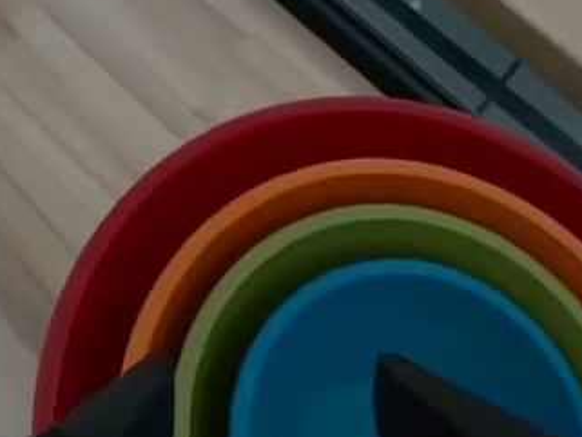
**Laying a cloth over one half of the frame, right or left, which half leaves the part of the blue bowl @ (410, 307) covered?**
right

**For a grab at the centre of this view, which way would the grab be too far relative to the blue bowl @ (410, 307), left or right?**
left

